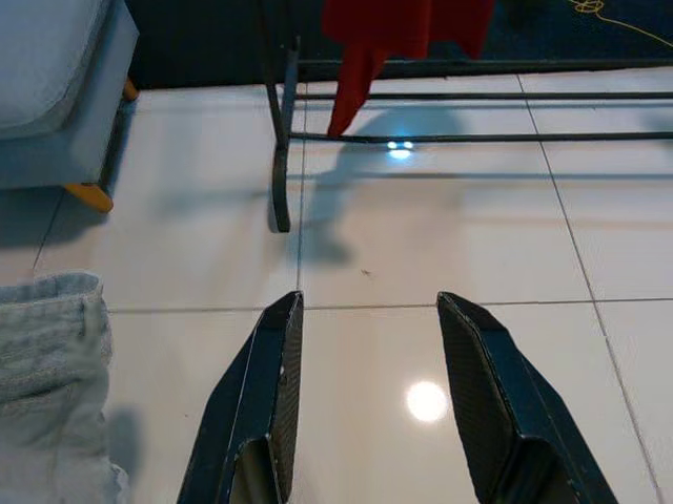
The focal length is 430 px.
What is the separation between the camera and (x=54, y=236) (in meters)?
0.854

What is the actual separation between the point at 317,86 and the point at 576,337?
0.784 metres

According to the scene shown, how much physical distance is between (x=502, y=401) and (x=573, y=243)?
0.851 m

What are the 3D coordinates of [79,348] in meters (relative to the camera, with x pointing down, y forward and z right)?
(0.087, 0.362, -0.219)

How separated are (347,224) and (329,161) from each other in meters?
0.168

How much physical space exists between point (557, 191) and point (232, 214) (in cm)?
66.1

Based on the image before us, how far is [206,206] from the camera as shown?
0.872 m

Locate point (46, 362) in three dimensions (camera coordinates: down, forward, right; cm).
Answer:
(9.6, 35.2, -23.9)

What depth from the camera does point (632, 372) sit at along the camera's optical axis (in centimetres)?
68.9

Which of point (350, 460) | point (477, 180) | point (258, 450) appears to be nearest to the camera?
point (258, 450)

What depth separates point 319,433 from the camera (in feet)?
2.139

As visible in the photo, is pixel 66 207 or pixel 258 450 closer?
pixel 258 450

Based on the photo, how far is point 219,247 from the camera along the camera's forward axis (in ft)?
2.703

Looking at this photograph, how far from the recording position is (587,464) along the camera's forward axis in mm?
64

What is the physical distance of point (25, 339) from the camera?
0.344 meters

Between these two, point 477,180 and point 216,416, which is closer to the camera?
point 216,416

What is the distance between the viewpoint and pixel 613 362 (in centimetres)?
69.7

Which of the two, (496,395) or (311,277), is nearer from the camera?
(496,395)

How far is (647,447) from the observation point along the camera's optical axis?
0.632 meters

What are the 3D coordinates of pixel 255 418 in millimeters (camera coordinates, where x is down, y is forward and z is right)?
(28, 70, -13)

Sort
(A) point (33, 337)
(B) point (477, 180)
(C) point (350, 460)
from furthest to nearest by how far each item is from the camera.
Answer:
1. (B) point (477, 180)
2. (C) point (350, 460)
3. (A) point (33, 337)

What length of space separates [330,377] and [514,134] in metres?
0.664

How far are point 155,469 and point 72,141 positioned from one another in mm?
545
